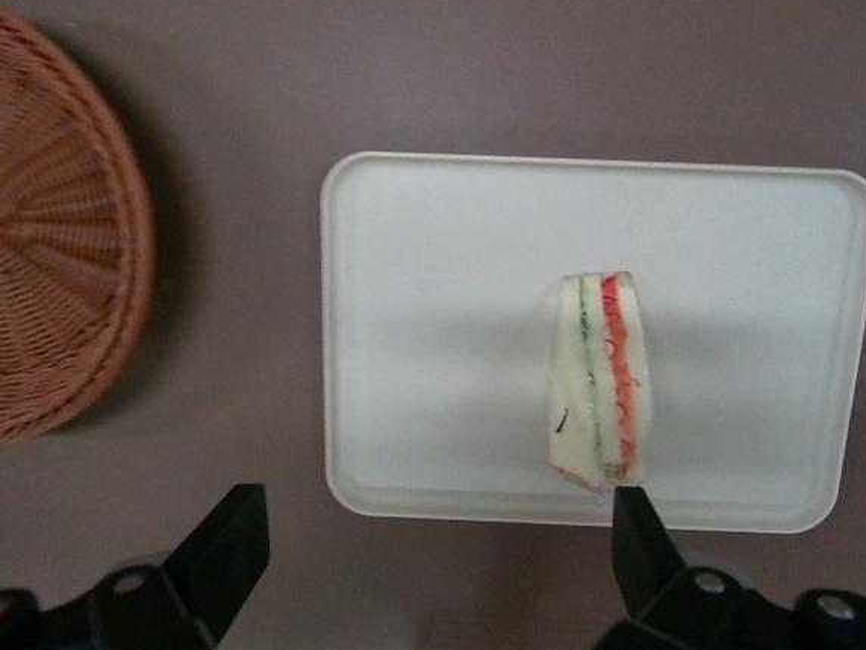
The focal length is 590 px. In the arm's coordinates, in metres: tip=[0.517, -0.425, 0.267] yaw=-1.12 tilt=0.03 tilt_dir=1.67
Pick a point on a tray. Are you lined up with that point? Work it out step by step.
Tray: at (439, 328)
Where the gripper would land: (481, 322)
Gap right in the image: about -0.029 m
Gap up in the image: about -0.004 m
Image right, in the arm's axes = (cos(yaw), sin(yaw)) = (cos(-1.12), sin(-1.12)) = (0.436, -0.900)
Image up, in the arm's axes = (-sin(yaw), cos(yaw)) = (0.900, 0.436)
Move = gap right * image right + gap up * image up = -0.029 * (0.436, -0.900) + (-0.004) * (0.900, 0.436) = (-0.016, 0.024) m
Goal = tip + move = (0.517, -0.425) + (-0.016, 0.024) = (0.501, -0.401) m
Length of the move = sqrt((-0.016)^2 + 0.024^2) = 0.029 m
Lined up (within 0.02 m)? 0.029 >= 0.02, so no
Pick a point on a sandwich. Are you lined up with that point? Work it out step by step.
Sandwich: at (597, 378)
Where the gripper would land: (481, 322)
Gap right in the image: about 0.075 m
Gap up in the image: about -0.025 m
Image right, in the arm's axes = (cos(yaw), sin(yaw)) = (cos(-1.12), sin(-1.12)) = (0.436, -0.900)
Image up, in the arm's axes = (-sin(yaw), cos(yaw)) = (0.900, 0.436)
Move = gap right * image right + gap up * image up = 0.075 * (0.436, -0.900) + (-0.025) * (0.900, 0.436) = (0.010, -0.078) m
Goal = tip + move = (0.517, -0.425) + (0.010, -0.078) = (0.527, -0.503) m
Length of the move = sqrt(0.010^2 + (-0.078)^2) = 0.079 m
Lined up (within 0.02 m)? 0.079 >= 0.02, so no
